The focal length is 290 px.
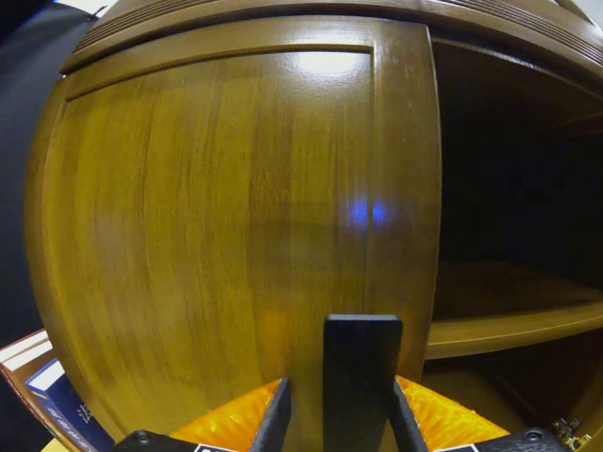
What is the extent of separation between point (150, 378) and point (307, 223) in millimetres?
153

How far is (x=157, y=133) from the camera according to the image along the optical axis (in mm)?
131

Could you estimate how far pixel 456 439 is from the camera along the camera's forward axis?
5.6 cm

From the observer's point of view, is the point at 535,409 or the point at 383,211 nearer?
the point at 383,211

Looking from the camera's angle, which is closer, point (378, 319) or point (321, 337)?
point (378, 319)

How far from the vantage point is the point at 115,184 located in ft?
0.44

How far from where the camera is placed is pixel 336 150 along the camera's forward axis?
0.13 m

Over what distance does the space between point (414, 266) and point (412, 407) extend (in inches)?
2.87

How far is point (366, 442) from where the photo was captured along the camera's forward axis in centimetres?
11.0

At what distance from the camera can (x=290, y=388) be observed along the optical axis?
0.432 feet

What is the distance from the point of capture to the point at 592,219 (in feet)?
0.70

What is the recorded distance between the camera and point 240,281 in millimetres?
134

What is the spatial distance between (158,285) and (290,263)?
0.07 meters

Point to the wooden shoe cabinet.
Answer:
(350,3)

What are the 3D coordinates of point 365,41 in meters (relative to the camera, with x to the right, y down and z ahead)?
(0.027, -0.112, 0.119)

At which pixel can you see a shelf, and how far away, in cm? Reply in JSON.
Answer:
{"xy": [529, 324], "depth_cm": 13.7}

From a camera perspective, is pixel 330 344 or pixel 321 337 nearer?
pixel 330 344

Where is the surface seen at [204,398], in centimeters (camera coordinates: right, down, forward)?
(-6.7, 11.9, 14.2)

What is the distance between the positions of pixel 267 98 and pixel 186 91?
46 millimetres
